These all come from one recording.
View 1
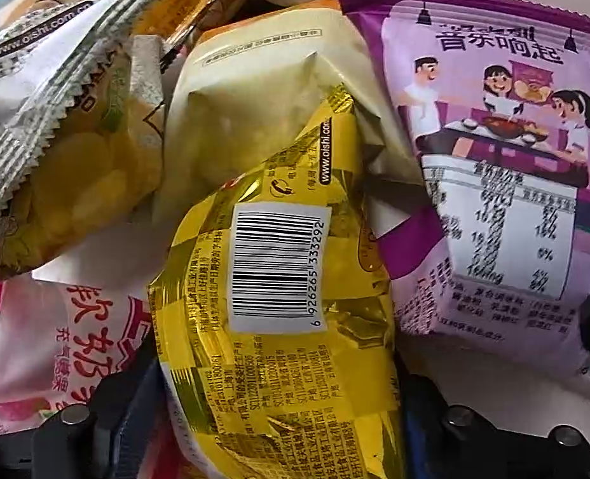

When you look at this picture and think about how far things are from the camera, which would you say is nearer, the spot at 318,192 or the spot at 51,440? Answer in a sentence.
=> Pretty sure it's the spot at 51,440.
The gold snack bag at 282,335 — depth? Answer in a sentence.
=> The gold snack bag at 282,335 sits about 8.2 cm away.
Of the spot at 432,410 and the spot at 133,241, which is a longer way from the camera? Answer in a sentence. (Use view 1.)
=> The spot at 133,241 is further away.
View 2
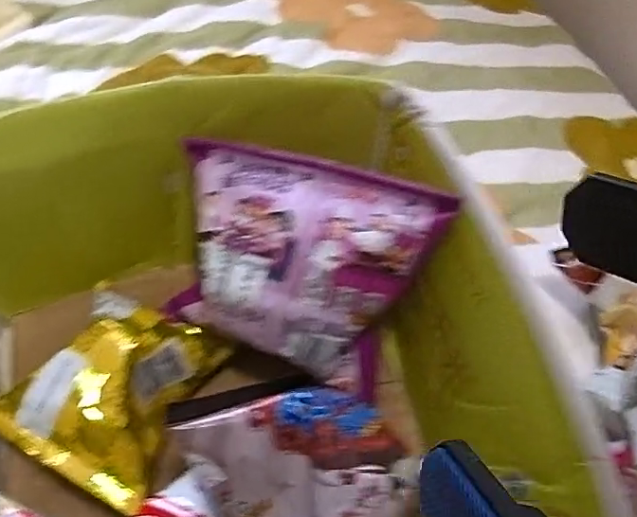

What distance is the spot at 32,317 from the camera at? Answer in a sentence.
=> The camera is 30.5 cm from the spot at 32,317.
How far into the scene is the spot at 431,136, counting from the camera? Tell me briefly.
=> Somewhere near 29.2 cm.
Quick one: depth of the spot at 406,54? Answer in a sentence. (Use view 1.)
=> It's about 8.9 cm away.
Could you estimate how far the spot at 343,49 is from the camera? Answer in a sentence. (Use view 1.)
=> It's 10.9 cm away.
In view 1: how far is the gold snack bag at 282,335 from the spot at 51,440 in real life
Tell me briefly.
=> About 5.4 cm apart.
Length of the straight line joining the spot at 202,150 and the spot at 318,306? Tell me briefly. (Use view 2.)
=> Roughly 10.3 cm.
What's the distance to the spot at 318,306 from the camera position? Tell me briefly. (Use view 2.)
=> About 27.4 cm from the camera.
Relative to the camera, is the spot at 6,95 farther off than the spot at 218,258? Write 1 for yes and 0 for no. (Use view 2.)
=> 1
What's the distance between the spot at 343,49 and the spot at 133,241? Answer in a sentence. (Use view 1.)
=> They're about 11.0 cm apart.
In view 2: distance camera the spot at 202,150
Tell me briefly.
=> Approximately 30.1 cm.
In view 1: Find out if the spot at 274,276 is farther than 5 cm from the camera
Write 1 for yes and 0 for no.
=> 1
